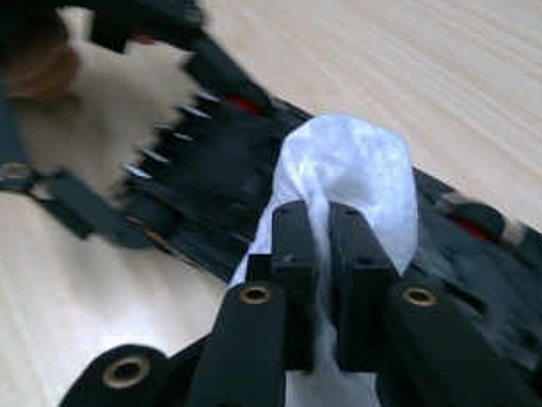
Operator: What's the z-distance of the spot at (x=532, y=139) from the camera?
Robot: 17.6 centimeters
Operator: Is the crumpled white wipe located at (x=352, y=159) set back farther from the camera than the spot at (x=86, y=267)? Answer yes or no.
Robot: no
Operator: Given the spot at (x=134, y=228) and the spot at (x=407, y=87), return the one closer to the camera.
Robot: the spot at (x=134, y=228)
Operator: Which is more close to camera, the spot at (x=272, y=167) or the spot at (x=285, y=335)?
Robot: the spot at (x=285, y=335)
